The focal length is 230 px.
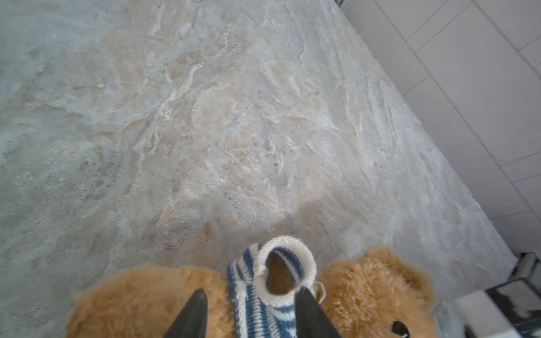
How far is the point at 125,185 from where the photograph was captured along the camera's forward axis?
0.806ft

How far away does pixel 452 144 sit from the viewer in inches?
23.12

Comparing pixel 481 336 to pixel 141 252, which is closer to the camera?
pixel 481 336

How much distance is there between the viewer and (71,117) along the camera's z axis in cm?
24.6

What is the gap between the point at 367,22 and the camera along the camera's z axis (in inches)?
25.25

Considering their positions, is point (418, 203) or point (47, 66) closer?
point (47, 66)

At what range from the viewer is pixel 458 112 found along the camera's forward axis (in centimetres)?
56.4

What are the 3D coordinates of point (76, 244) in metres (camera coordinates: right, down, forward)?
(-0.188, 0.068, 0.208)

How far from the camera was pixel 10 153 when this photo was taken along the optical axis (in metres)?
0.210

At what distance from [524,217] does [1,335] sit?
83.5 centimetres

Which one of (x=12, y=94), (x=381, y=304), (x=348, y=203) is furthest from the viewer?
(x=348, y=203)

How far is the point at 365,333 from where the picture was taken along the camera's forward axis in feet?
0.632

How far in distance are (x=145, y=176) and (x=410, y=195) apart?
0.448 metres

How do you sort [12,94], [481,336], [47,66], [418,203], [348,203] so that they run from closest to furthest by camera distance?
[481,336]
[12,94]
[47,66]
[348,203]
[418,203]

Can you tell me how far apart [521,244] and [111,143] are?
0.800 meters

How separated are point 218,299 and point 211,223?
0.369 ft

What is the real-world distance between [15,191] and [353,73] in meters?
0.581

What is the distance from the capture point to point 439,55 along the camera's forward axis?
55.9cm

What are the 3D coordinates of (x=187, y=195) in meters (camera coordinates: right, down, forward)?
(-0.102, 0.030, 0.272)

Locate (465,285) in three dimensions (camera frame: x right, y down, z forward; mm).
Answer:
(328, 184, 423)

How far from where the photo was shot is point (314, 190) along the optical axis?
35.9cm

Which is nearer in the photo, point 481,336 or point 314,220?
point 481,336

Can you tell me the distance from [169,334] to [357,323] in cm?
18.1
